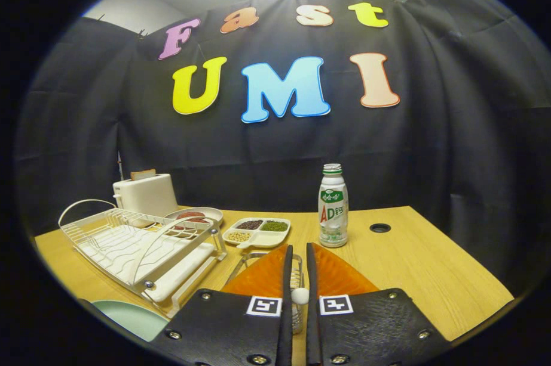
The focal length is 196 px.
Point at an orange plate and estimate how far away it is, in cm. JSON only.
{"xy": [340, 277], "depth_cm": 8.9}
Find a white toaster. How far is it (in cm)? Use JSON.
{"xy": [146, 193], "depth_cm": 44.7}
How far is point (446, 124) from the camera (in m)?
0.588
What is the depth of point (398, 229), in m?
0.425
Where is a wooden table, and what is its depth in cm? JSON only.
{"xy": [428, 268], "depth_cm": 23.6}
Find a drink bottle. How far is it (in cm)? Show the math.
Position in the image: (333, 206)
Edges: (318, 205), (348, 205)
Size in pixels = 348 - 318 = 30 px
Physical size ≈ 6.0 cm
Distance = focal length · physical size / size in pixels = 196 · 6.0 / 30 = 39.2 cm
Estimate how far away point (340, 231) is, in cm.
37.1
